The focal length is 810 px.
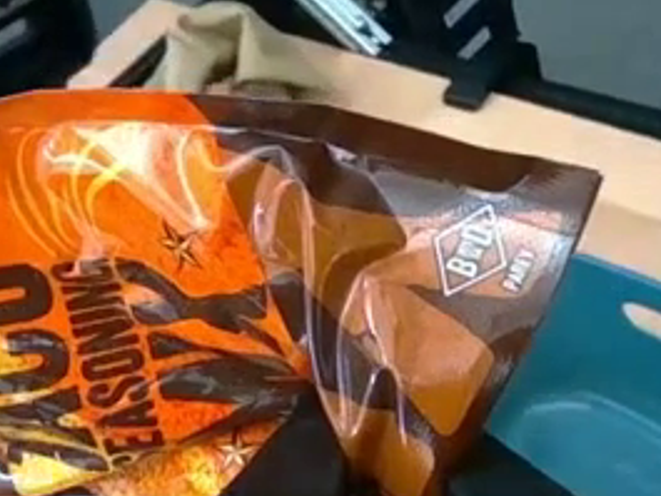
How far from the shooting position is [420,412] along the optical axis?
7.9cm

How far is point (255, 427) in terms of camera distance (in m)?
0.113

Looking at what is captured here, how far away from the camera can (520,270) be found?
0.079m

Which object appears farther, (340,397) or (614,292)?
(614,292)

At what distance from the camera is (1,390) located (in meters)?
0.110

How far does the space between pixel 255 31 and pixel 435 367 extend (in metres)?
0.468

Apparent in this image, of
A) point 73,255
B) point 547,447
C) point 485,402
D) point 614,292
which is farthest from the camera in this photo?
point 547,447

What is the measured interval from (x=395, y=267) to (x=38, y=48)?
144 mm

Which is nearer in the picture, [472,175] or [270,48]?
[472,175]

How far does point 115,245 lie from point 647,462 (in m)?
0.266

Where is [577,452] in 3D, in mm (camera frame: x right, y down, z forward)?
(97, 81, 317)

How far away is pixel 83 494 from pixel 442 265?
76 mm

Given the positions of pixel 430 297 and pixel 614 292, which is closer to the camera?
pixel 430 297

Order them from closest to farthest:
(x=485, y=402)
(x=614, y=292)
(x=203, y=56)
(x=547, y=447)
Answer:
(x=485, y=402)
(x=614, y=292)
(x=547, y=447)
(x=203, y=56)

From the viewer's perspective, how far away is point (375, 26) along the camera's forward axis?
0.568 metres

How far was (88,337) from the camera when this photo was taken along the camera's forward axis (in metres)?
0.105

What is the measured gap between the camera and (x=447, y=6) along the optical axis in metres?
0.730

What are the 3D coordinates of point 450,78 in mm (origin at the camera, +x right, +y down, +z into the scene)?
(73, -104, 509)

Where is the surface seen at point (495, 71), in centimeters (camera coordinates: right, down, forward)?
(9.7, -10.4, 48.7)

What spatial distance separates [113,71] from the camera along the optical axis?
2.177 feet

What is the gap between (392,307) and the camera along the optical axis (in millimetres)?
82

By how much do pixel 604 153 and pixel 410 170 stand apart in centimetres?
36.3

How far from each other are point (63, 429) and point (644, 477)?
0.822ft
